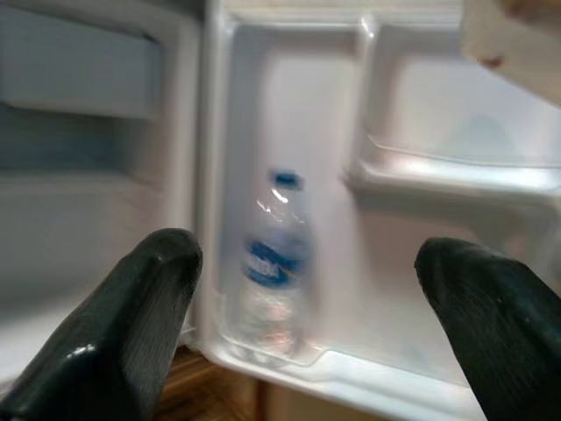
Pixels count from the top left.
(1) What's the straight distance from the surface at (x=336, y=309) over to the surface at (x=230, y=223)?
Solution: 166 mm
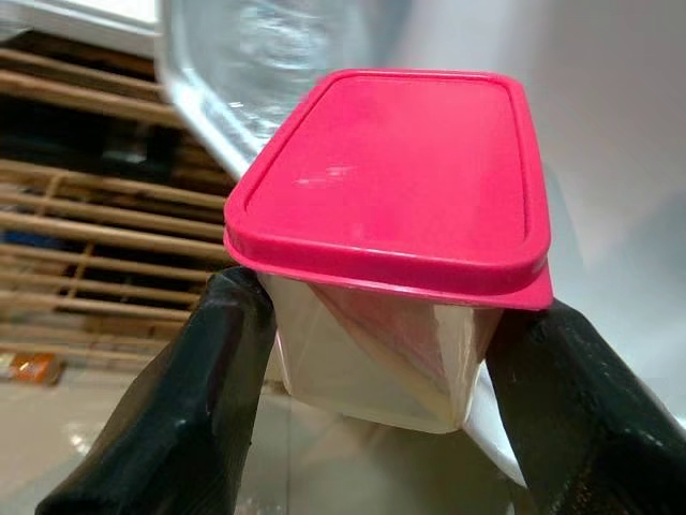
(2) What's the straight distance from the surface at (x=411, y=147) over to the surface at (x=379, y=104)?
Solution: 24 mm
